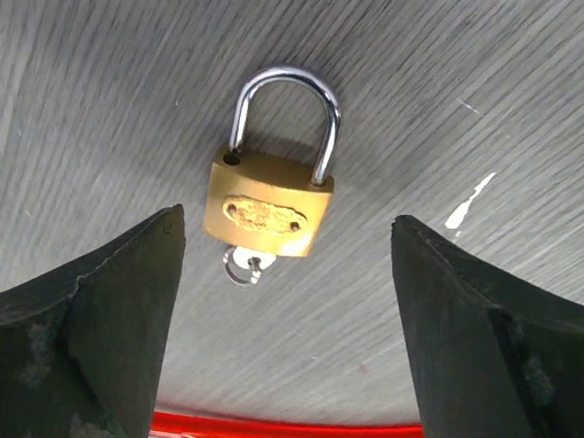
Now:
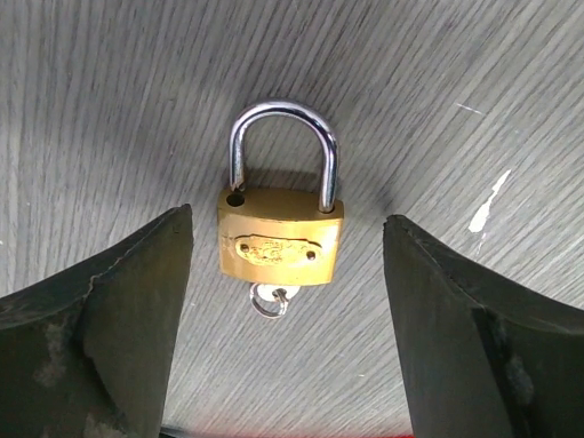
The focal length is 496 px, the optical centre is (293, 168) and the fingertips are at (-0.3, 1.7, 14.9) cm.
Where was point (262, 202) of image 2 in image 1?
[257, 166]
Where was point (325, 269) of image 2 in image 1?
[304, 242]
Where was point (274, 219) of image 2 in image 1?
[267, 183]
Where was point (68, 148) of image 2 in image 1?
[73, 81]
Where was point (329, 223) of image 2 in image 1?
[318, 196]
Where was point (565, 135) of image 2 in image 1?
[550, 147]
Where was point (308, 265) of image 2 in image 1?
[289, 236]
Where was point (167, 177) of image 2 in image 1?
[167, 128]
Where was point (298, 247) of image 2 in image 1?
[284, 216]
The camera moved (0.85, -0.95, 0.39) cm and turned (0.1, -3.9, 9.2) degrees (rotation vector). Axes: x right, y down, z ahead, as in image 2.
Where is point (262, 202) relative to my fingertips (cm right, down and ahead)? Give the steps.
Same point in image 1: (257, 166)
Lens distortion: small
With the camera's turn undone = (257, 166) rotated by (-0.1, 3.9, -9.2) degrees = (291, 170)
Shift in y = 170 − 202 = -32 px
Pixels from centre = 170 − 168 = 2 px
Depth = (focal length × move down − pixels from centre × move ahead) ÷ shift = (496 × (-0.95) − 2 × 0.39) ÷ (-32) = (-471.2 − 0.78) ÷ (-32) = -471.98 ÷ (-32) = 14.7 cm
Right of the camera = (x − centre x) × depth ÷ focal length = (262 − 293) × 14.7 ÷ 496 = -0.9 cm
Down from the camera = (y − centre y) × depth ÷ focal length = (202 − 168) × 14.7 ÷ 496 = 1.0 cm
Offset = (right, down, depth) − fingertips = (-0.9, 1.0, 14.7) − (-0.3, 1.7, 14.9) = (-0.6, -0.7, -0.2) cm
If I closed now, would that point be between the fingertips? yes
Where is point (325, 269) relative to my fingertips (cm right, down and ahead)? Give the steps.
Same point in image 1: (304, 242)
Lens distortion: small
With the camera's turn undone = (304, 242) rotated by (-0.1, 3.9, -9.2) degrees = (350, 238)
Shift in y = 238 − 269 = -31 px
Pixels from centre = 238 − 168 = 70 px
Depth = (focal length × move down − pixels from centre × move ahead) ÷ shift = (496 × (-0.95) − 70 × 0.39) ÷ (-31) = (-471.2 − 27.3) ÷ (-31) = -498.5 ÷ (-31) = 16.1 cm
Right of the camera = (x − centre x) × depth ÷ focal length = (325 − 293) × 16.1 ÷ 496 = 1.0 cm
Down from the camera = (y − centre y) × depth ÷ focal length = (269 − 168) × 16.1 ÷ 496 = 3.3 cm
Offset = (right, down, depth) − fingertips = (1.0, 3.3, 16.1) − (-0.3, 1.7, 14.9) = (1.3, 1.6, 1.2) cm
If I closed now, would that point be between the fingertips? no
